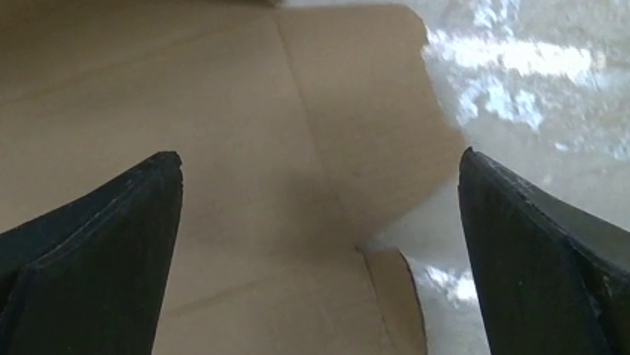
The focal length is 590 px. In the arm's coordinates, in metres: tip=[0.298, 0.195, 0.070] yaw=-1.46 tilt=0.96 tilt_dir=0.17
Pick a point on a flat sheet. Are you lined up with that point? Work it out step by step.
Flat sheet: at (106, 115)
Where the gripper would land if lowered straight down: (333, 157)
Gap right in the picture ≈ -0.082 m
Gap up in the picture ≈ 0.015 m
Picture right, in the arm's axes = (cos(yaw), sin(yaw)) = (cos(-1.46), sin(-1.46)) = (0.111, -0.994)
Picture up, in the arm's axes = (-sin(yaw), cos(yaw)) = (0.994, 0.111)
Move = gap right × picture right + gap up × picture up = -0.082 × (0.111, -0.994) + 0.015 × (0.994, 0.111) = (0.006, 0.083) m
Goal = tip + move = (0.298, 0.195) + (0.006, 0.083) = (0.304, 0.278) m
Distance to move = √(0.006² + 0.083²) = 0.083 m
Lined up (within 0.02 m)? 0.083 ≥ 0.02, so no
